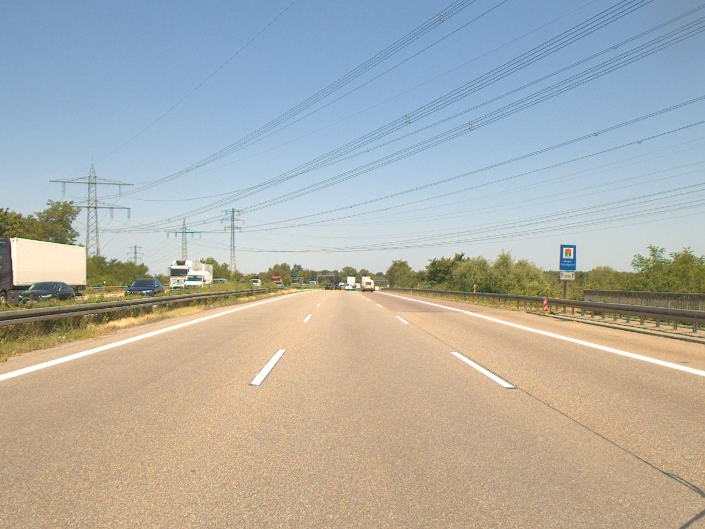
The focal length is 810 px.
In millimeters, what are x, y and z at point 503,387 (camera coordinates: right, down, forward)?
(2205, 1710, 11774)

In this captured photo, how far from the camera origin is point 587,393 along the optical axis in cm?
1124

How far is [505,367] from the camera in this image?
46.9ft

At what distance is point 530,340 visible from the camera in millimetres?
20674

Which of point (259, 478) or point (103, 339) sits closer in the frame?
point (259, 478)

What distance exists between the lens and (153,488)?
5.78 m

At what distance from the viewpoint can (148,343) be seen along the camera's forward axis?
745 inches

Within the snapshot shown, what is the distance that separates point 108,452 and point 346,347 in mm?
11587

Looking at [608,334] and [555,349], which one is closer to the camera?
[555,349]

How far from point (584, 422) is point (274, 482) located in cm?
406

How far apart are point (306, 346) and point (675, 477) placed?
496 inches

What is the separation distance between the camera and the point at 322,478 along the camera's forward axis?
239 inches

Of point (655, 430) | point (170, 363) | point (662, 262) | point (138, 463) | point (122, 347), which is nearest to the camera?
point (138, 463)

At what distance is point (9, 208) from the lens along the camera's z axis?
7294cm

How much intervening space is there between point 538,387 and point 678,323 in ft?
53.5

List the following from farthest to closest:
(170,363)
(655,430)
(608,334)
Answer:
(608,334) → (170,363) → (655,430)

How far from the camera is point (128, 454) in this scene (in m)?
6.91

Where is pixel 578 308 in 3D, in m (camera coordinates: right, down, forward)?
(10.46, 1.94, 37.31)

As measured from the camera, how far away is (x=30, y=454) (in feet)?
22.8

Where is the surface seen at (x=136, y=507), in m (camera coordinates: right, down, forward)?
(-1.43, 1.54, 5.37)

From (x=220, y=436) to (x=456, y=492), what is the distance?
2797 mm

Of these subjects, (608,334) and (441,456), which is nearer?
(441,456)

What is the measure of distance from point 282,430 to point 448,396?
10.9ft
